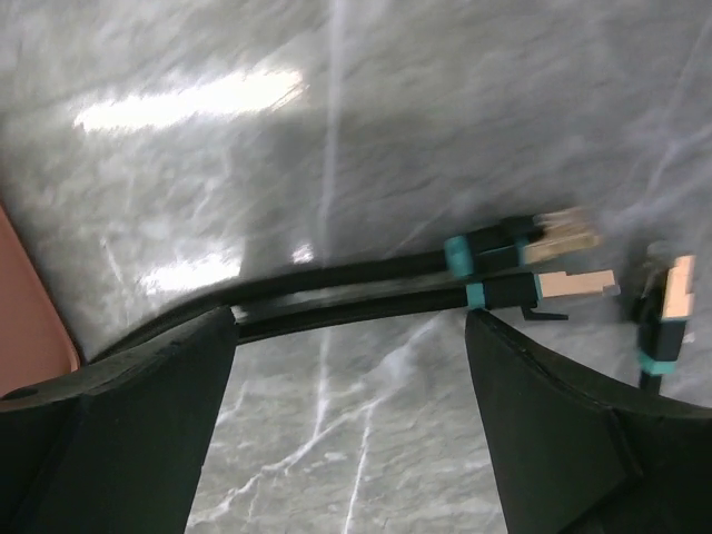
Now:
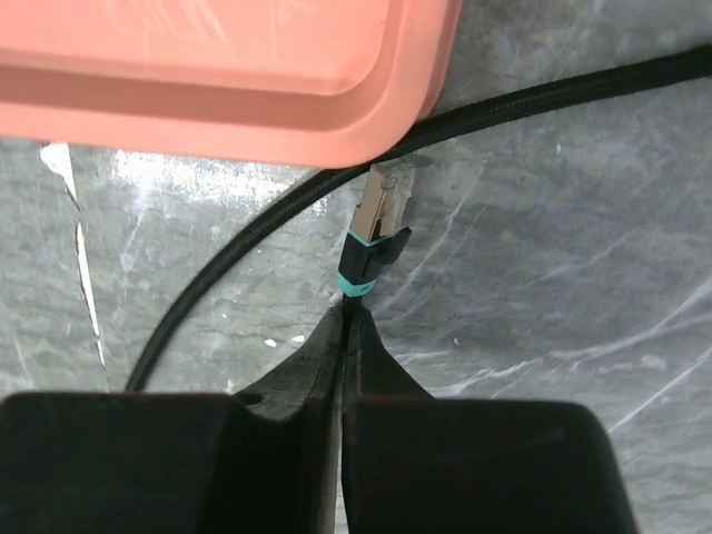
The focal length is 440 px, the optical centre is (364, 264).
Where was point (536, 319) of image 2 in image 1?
[235, 450]
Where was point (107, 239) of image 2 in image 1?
out of view
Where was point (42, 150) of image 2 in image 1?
out of view
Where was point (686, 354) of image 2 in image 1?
[352, 445]
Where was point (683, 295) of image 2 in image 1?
[313, 410]
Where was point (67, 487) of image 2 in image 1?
on the gripper
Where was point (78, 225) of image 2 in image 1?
out of view
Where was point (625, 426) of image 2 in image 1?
[359, 502]
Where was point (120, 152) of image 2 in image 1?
out of view
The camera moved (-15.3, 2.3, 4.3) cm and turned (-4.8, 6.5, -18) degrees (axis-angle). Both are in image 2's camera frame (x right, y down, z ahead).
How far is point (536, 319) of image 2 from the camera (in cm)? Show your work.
Match in image 1: (235, 450)
Lens distortion: small
Without the rotation = (235, 450) rotated by (4.8, -6.5, 18) degrees = (136, 359)
Shift in x = 136 - 536 = -400 px
Pixels from centre = 136 - 364 = -228 px
Depth = (focal length * move right - pixels from centre * move ahead) / shift = (440 * (-15.3) - (-228) * 4.3) / (-400) = (-6732 - (-980.4)) / (-400) = -5751.6 / (-400) = 14.4 cm
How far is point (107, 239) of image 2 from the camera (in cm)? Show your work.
Match in image 1: out of view, so can't triangulate
Depth: about 14.6 cm
